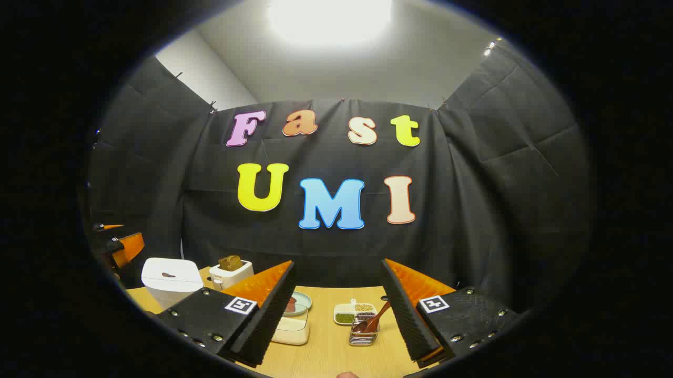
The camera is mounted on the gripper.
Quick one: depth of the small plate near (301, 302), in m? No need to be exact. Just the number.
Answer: 0.57
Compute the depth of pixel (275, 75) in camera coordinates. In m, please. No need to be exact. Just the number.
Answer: 2.08
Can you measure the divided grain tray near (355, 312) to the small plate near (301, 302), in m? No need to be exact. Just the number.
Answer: 0.24
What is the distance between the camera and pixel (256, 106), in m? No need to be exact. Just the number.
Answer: 1.16
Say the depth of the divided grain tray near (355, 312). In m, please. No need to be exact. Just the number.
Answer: 0.49
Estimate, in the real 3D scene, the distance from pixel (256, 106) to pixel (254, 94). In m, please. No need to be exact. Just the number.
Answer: 2.21
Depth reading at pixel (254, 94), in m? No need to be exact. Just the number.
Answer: 2.56
